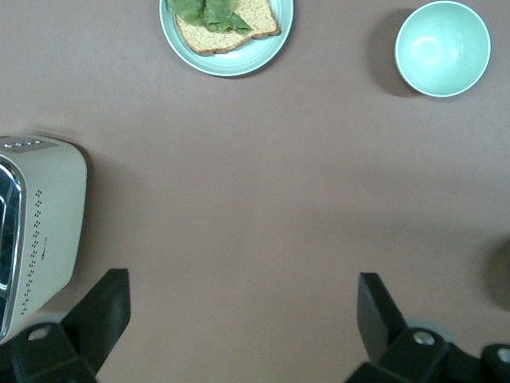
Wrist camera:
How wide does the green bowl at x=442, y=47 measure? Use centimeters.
~13.2 centimeters

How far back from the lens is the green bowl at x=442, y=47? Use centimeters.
~59.4 centimeters

